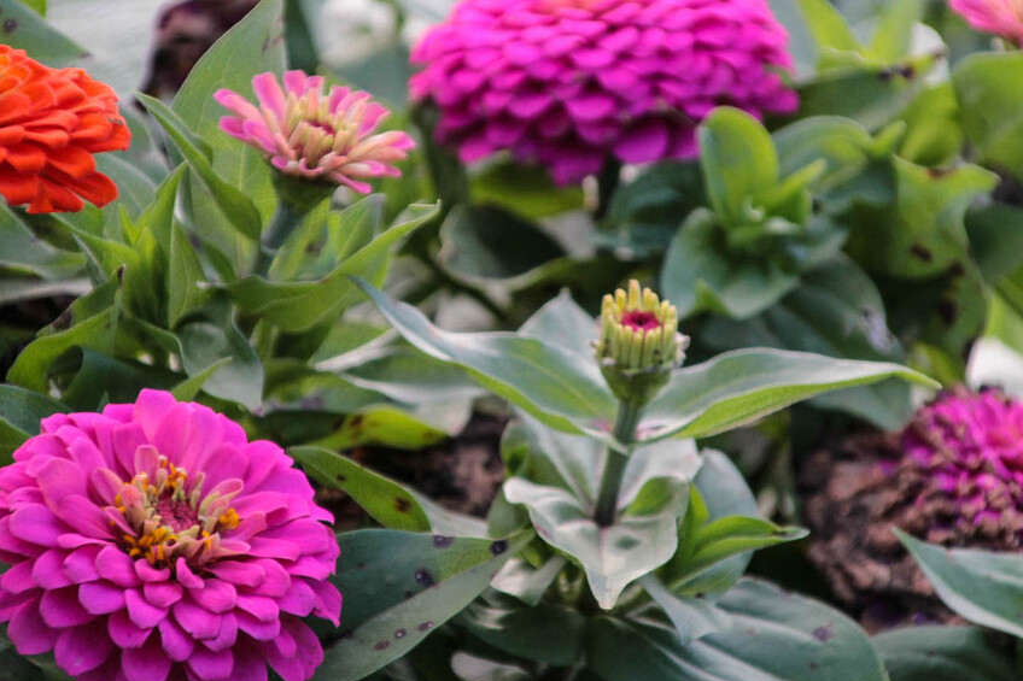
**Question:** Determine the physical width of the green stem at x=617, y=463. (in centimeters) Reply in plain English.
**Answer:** Measured across, the green stem at x=617, y=463 comes to 0.5 centimeters.

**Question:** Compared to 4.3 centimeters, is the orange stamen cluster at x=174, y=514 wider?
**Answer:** no

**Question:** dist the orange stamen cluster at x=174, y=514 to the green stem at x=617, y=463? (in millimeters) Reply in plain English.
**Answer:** The orange stamen cluster at x=174, y=514 and the green stem at x=617, y=463 are 118 millimeters apart.

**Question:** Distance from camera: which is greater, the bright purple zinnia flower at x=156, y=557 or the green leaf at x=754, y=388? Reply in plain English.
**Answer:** Between the green leaf at x=754, y=388 and the bright purple zinnia flower at x=156, y=557, the one that lies farther from the camera is the green leaf.

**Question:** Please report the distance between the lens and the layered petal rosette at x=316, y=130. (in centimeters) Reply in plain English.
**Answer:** The layered petal rosette at x=316, y=130 appears at a camera distance of 38.1 centimeters.

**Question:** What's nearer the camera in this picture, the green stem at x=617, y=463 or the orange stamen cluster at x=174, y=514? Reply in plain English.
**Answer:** Between the green stem at x=617, y=463 and the orange stamen cluster at x=174, y=514, the one that comes first in depth is the orange stamen cluster.

